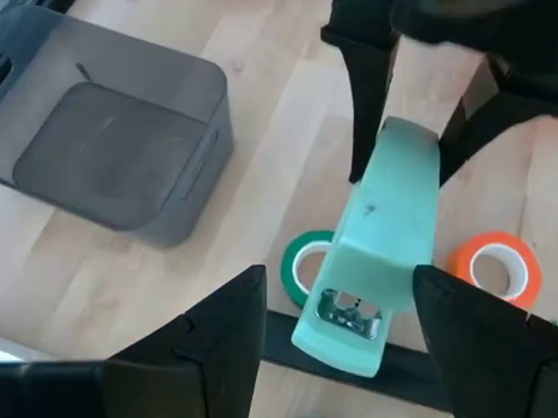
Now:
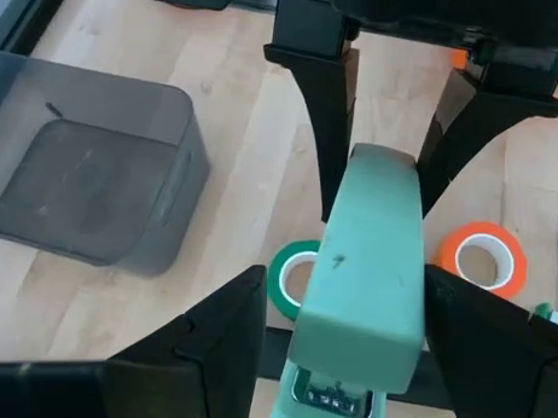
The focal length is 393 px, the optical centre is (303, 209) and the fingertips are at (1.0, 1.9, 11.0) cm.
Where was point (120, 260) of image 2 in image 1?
[135, 229]
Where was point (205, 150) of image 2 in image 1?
[232, 129]
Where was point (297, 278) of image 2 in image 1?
[310, 265]
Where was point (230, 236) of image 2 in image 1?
[247, 217]
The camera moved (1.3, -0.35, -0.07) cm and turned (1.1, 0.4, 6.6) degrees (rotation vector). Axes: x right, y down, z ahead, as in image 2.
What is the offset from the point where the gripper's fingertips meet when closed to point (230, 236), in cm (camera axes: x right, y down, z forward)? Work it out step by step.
Same point in image 1: (247, 217)
Lens distortion: small
With the camera's turn undone = (247, 217) rotated by (-1.1, -0.4, -6.6) degrees = (246, 231)
Parallax in x = 246 − 230 = 16 px
Pixels from centre = 246 − 303 = -57 px
Depth = (focal length × move right − pixels from centre × move ahead) ÷ parallax = (393 × 1.3 − (-57) × (-0.07)) ÷ 16 = (510.9 − 3.99) ÷ 16 = 506.91 ÷ 16 = 31.7 cm
Right of the camera = (x − centre x) × depth ÷ focal length = (230 − 303) × 31.7 ÷ 393 = -5.9 cm
Down from the camera = (y − centre y) × depth ÷ focal length = (236 − 209) × 31.7 ÷ 393 = 2.2 cm
Offset = (right, down, depth) − fingertips = (-5.9, 2.2, 31.7) − (1.0, 1.9, 11.0) = (-6.9, 0.3, 20.7) cm
Between the fingers? no
